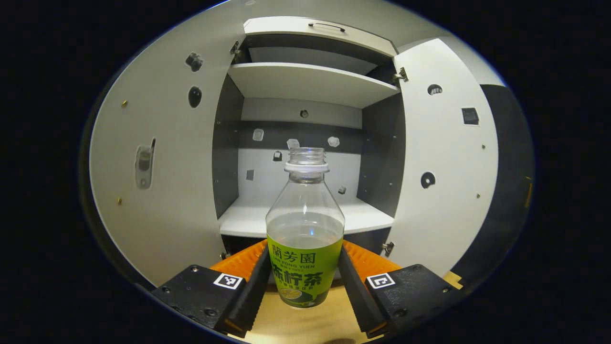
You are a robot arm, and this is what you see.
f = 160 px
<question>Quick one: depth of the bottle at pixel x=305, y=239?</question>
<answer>3.6 inches.</answer>
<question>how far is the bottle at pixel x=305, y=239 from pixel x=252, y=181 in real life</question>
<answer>19.3 inches.</answer>
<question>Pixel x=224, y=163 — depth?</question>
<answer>15.1 inches.</answer>
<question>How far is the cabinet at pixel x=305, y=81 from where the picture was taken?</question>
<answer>14.5 inches.</answer>
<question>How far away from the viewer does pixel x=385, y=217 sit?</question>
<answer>15.2 inches.</answer>
